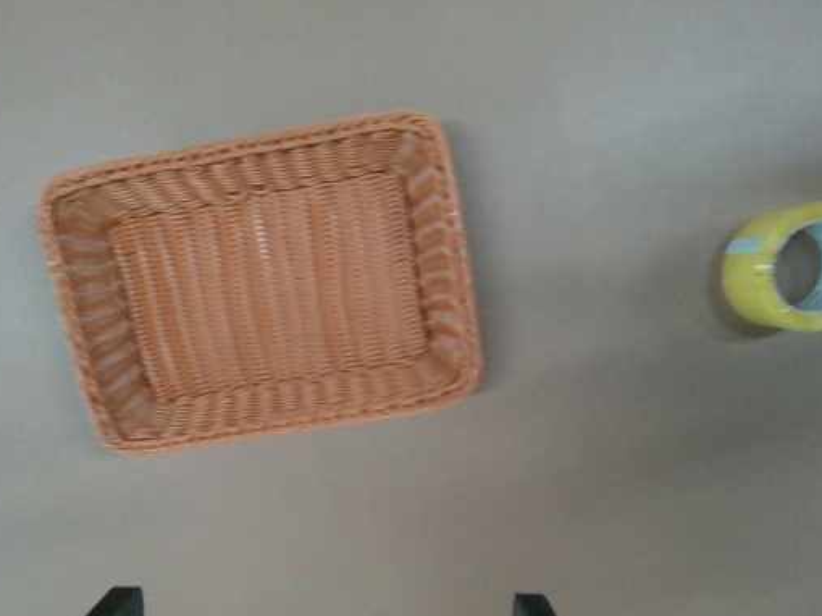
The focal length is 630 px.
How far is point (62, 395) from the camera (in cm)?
60.7
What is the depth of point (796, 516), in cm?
62.3
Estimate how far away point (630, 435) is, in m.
0.610
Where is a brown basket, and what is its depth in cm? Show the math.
Position in the image: (272, 282)
Edge pixels: (67, 321), (466, 250)
Size in pixels = √((466 − 67)² + (321 − 250)²) = 405 px
Physical size ≈ 34.3 cm
Distance = focal length × physical size ÷ size in pixels = 630 × 34.3 ÷ 405 = 53.4 cm
